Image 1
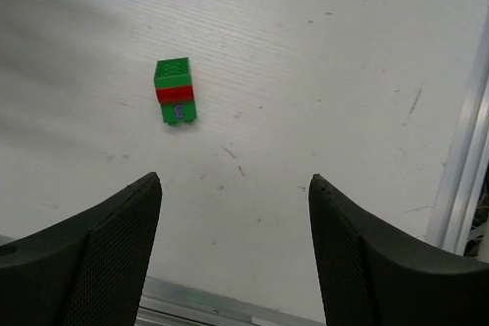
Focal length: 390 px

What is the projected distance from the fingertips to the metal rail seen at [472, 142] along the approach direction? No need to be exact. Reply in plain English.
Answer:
19 centimetres more.
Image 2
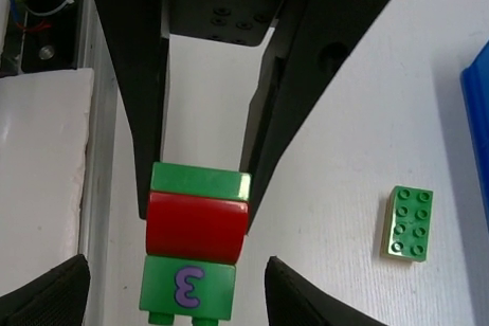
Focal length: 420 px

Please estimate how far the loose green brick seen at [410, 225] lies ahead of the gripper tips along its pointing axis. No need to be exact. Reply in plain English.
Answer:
About 14 centimetres along the axis.
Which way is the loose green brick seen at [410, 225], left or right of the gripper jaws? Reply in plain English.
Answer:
Right.
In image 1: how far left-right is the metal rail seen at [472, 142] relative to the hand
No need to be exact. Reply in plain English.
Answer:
Probably 26 centimetres right.
